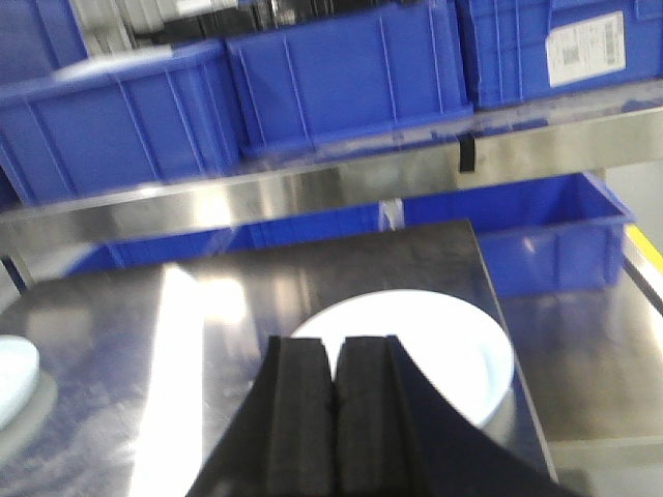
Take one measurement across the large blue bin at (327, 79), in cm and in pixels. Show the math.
Actual span: about 30.7 cm
Endpoints: (241, 98), (459, 52)
Span in the image = sqrt((459 - 241)^2 + (98 - 52)^2) = 223 px
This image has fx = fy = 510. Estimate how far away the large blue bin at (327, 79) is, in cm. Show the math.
Depth = focal length * actual span / span in the image = 510 * 30.7 / 223 = 70.2 cm
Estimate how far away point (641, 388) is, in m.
0.88
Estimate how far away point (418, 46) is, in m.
0.68
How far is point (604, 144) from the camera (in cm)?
56.8
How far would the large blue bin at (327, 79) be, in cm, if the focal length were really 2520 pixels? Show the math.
Depth = focal length * actual span / span in the image = 2520 * 30.7 / 223 = 346.9 cm
